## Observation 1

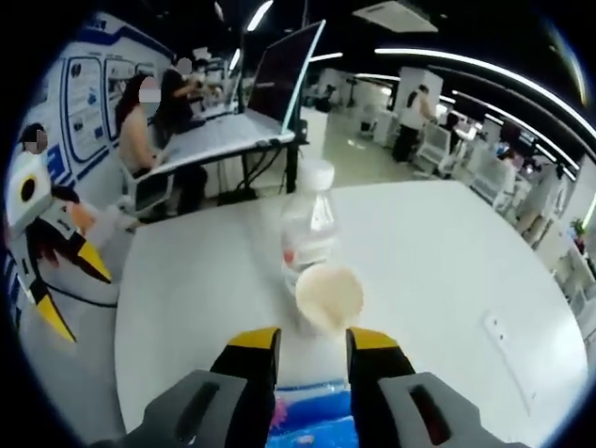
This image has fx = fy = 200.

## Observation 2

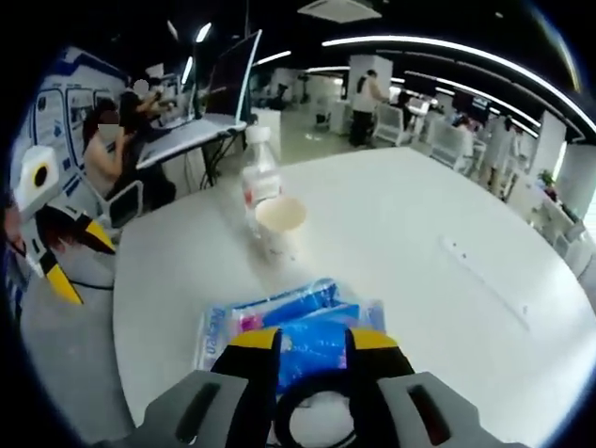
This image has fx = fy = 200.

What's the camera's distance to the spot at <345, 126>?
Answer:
Roughly 3.378m.
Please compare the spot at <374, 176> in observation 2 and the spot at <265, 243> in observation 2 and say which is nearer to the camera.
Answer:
The spot at <265, 243> in observation 2.
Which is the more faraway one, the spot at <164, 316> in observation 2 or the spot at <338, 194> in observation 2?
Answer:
The spot at <338, 194> in observation 2.
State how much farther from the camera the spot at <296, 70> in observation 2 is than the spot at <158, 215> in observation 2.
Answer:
Roughly 3.109m.
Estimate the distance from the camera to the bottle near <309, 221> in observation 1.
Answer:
Roughly 0.177m.
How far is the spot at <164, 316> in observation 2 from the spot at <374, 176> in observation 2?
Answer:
Roughly 0.581m.
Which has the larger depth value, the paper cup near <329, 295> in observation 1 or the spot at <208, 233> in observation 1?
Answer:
The spot at <208, 233> in observation 1.
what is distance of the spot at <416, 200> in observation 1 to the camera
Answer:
Roughly 0.495m.
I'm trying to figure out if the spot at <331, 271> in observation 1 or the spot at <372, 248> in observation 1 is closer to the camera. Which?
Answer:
The spot at <331, 271> in observation 1.
